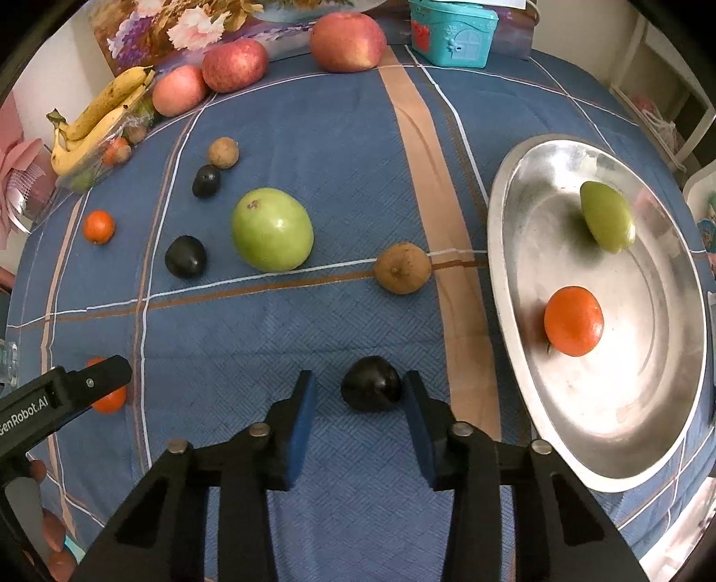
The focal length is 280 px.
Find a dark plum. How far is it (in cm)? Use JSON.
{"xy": [370, 390], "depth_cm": 11.3}
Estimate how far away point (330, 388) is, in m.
0.130
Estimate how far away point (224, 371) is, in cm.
13.7
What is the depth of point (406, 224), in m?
0.148
